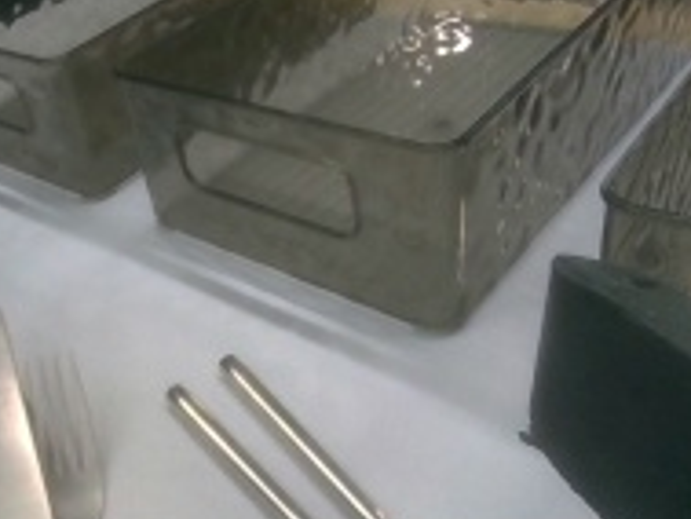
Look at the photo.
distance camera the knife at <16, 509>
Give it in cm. 21.4 centimetres.
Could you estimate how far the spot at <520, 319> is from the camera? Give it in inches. 11.6 inches.
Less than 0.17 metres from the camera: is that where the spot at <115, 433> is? No.
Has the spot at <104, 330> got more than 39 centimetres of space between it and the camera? No.
